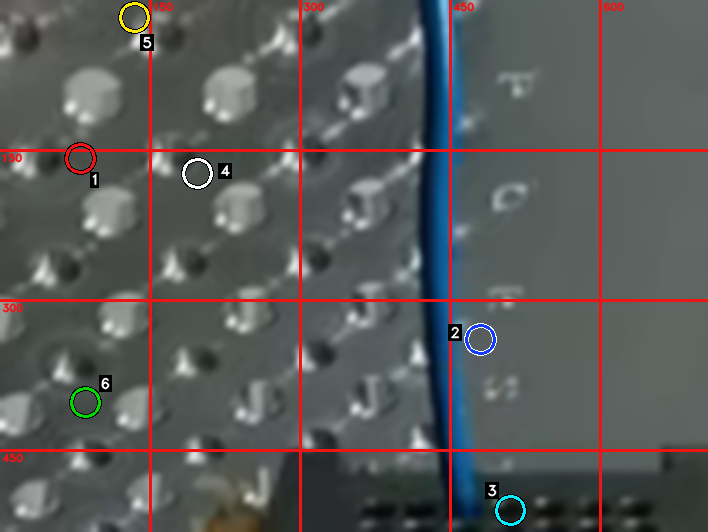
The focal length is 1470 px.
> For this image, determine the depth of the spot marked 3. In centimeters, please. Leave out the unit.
13.5
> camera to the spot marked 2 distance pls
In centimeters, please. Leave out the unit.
25.2
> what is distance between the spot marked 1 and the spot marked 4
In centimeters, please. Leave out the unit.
1.7
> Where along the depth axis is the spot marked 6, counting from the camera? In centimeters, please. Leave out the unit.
25.5
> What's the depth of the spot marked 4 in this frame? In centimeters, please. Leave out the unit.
23.1
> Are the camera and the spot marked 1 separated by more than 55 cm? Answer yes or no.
No.
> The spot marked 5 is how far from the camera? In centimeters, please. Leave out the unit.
21.6
